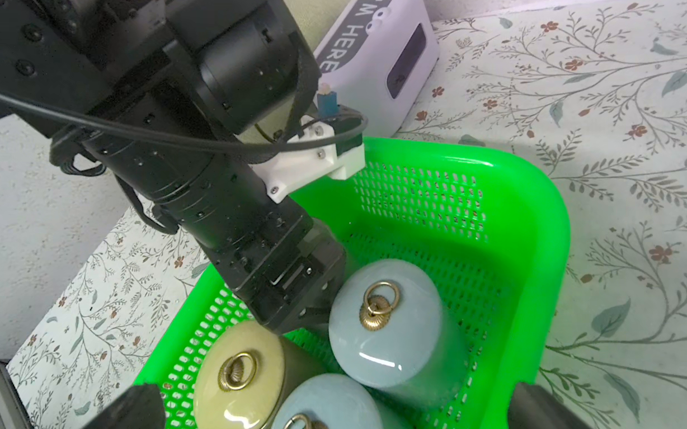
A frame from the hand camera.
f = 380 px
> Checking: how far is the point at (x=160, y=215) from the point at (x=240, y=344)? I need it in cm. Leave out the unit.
11.2
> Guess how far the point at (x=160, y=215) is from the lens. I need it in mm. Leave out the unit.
228
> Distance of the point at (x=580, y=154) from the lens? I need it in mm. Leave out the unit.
352
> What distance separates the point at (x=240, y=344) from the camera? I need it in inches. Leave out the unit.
11.2
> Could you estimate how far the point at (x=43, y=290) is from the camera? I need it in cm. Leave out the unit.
66.5
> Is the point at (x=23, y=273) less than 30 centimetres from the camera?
Nope
